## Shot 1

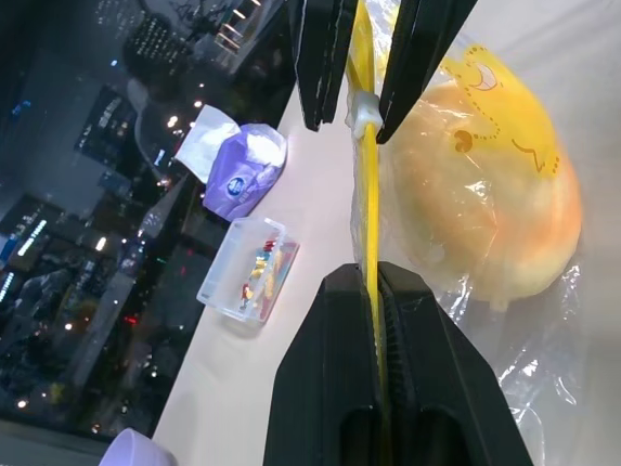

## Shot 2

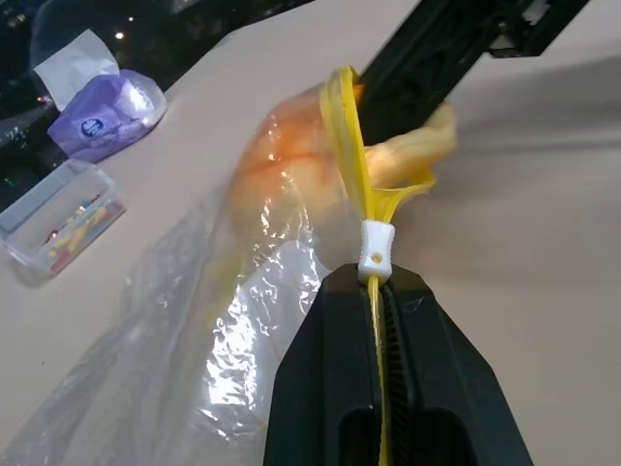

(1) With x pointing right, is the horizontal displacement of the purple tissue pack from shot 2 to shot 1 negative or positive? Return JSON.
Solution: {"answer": "positive"}
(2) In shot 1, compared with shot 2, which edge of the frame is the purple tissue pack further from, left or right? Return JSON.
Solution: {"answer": "left"}
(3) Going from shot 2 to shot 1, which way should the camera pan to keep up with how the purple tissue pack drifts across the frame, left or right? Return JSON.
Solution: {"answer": "right"}
